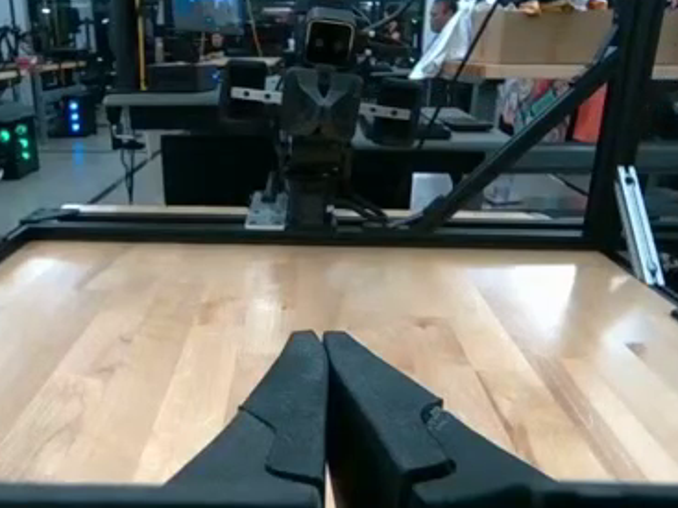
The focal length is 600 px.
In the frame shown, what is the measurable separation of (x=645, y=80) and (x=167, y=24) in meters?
0.803

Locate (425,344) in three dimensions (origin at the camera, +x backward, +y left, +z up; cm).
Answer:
(-52.2, -7.2, -7.8)

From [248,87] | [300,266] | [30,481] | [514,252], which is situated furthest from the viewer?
[514,252]

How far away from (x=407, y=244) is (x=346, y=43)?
0.277 m

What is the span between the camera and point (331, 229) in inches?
29.95

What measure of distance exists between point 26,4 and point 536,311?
5.498m

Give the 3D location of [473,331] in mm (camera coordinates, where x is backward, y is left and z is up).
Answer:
(-550, -118, -70)

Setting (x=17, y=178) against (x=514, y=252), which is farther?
(x=17, y=178)

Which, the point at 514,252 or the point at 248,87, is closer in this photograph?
the point at 248,87

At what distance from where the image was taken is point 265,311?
56.7cm

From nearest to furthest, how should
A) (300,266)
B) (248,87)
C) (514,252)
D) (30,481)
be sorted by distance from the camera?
(30,481) → (248,87) → (300,266) → (514,252)

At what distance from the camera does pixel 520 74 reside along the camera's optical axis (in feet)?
7.676

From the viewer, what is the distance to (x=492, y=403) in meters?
0.439

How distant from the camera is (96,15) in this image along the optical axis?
5.102 meters

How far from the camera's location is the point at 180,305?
0.571m

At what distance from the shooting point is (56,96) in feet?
16.949

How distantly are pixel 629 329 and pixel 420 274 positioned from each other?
0.687 ft

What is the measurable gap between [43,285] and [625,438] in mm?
539

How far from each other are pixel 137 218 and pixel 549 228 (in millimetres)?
552

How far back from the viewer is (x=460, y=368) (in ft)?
1.596

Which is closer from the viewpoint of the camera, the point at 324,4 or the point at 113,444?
the point at 113,444

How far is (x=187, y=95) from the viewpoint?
1201 mm

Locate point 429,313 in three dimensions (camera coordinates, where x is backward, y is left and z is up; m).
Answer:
(-0.580, -0.084, -0.056)
